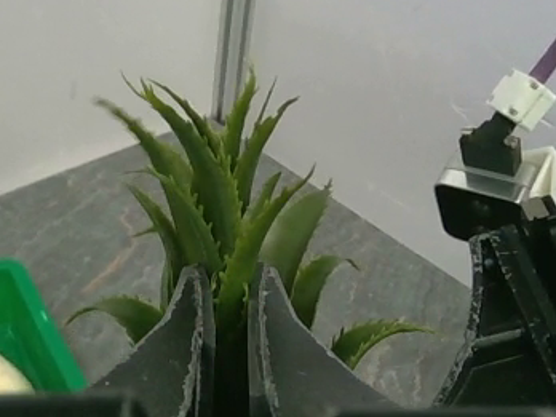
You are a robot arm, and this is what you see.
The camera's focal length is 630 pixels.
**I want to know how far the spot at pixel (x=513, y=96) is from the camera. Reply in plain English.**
The range from the camera to the spot at pixel (x=513, y=96) is 25.8 cm.

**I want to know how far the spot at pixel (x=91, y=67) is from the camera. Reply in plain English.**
The range from the camera to the spot at pixel (x=91, y=67) is 64.8 cm.

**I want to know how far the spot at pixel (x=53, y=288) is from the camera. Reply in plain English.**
The range from the camera to the spot at pixel (x=53, y=288) is 53.9 cm.

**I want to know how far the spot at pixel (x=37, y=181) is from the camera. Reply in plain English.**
The range from the camera to the spot at pixel (x=37, y=181) is 65.1 cm.

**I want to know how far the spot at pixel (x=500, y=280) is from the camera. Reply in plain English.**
The range from the camera to the spot at pixel (x=500, y=280) is 22.6 cm.

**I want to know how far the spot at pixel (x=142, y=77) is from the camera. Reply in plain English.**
The range from the camera to the spot at pixel (x=142, y=77) is 70.9 cm.

